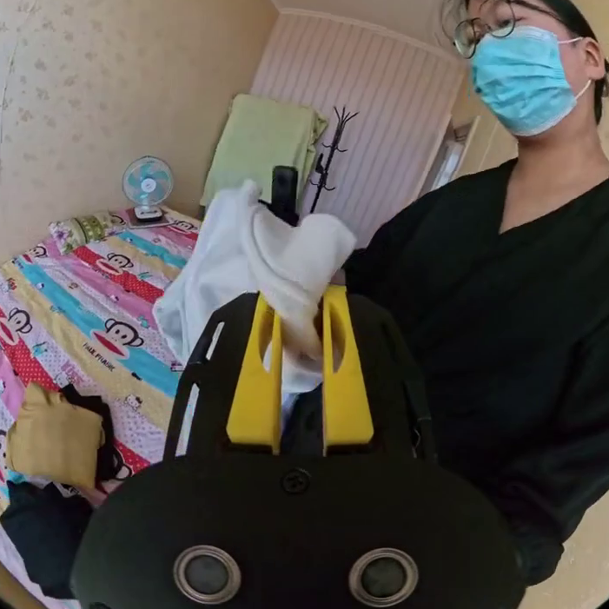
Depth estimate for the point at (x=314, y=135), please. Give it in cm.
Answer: 233.2
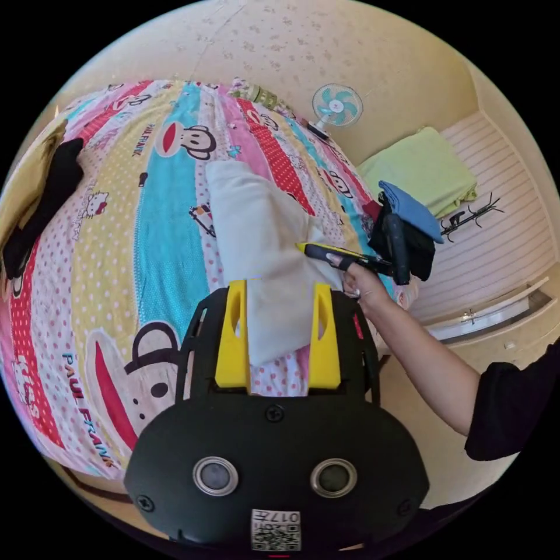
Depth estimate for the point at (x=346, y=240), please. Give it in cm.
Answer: 56.0
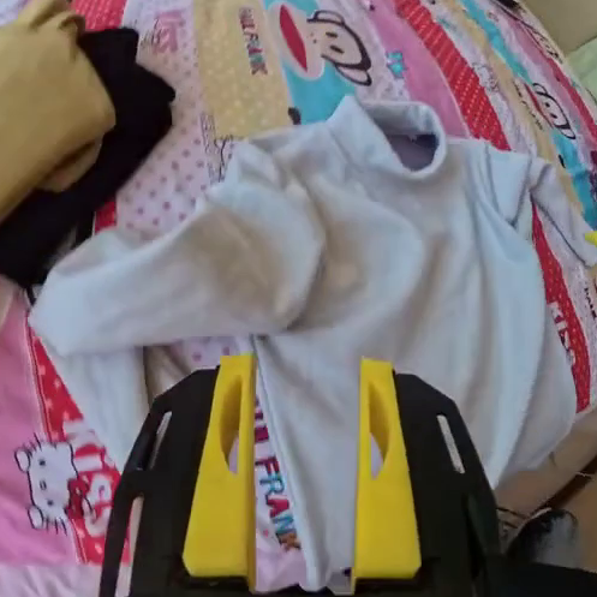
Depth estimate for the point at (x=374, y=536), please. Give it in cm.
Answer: 5.8
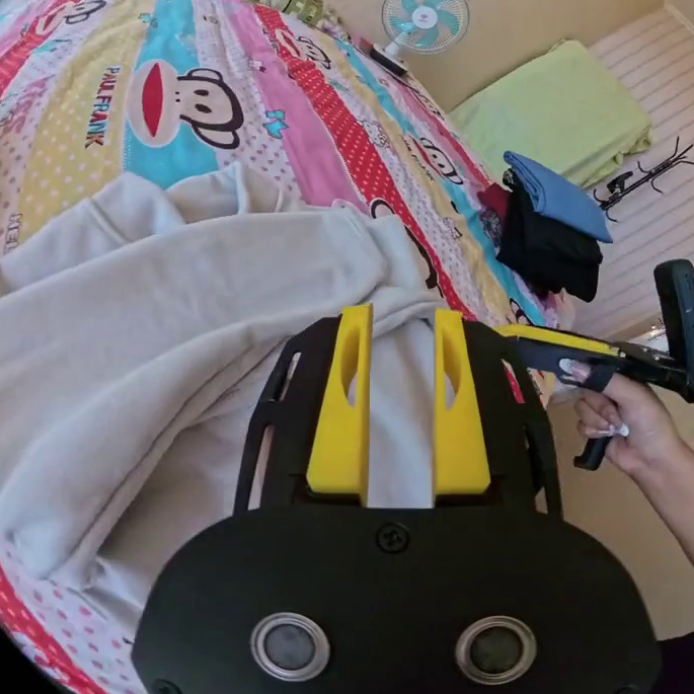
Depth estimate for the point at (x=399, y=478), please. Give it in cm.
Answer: 27.6
